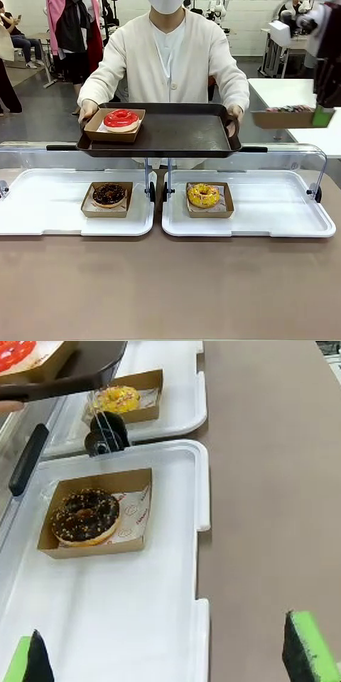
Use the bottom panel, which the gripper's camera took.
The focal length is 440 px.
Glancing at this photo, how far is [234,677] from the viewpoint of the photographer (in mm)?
399

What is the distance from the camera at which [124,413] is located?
71.9cm

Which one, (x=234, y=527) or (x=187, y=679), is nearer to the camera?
(x=187, y=679)

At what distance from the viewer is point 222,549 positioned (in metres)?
0.51

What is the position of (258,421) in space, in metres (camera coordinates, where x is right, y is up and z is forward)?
(0.142, 0.143, 0.679)

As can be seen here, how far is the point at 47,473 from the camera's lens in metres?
0.66

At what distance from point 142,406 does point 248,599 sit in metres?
0.39

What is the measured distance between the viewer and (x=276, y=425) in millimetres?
659

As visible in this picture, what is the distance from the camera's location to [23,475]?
1.183ft

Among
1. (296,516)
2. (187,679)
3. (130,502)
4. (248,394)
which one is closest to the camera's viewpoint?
(187,679)

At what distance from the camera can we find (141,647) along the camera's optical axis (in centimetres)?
43.5

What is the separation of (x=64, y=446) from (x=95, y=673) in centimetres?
40.4

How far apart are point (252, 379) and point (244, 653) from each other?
0.53 meters

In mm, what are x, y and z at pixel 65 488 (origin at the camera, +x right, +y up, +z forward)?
(-149, 33, 610)

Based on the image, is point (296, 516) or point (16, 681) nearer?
point (16, 681)

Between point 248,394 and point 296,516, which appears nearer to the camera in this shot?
point 296,516

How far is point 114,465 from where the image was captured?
2.084 ft

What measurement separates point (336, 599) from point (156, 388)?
527mm

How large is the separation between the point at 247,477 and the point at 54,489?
283mm

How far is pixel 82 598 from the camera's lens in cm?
49.4

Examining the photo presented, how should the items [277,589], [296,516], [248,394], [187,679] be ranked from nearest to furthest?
1. [187,679]
2. [277,589]
3. [296,516]
4. [248,394]

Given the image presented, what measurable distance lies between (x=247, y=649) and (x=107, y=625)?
15.3cm

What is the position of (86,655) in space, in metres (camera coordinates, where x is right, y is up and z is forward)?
(-0.087, -0.154, 0.440)
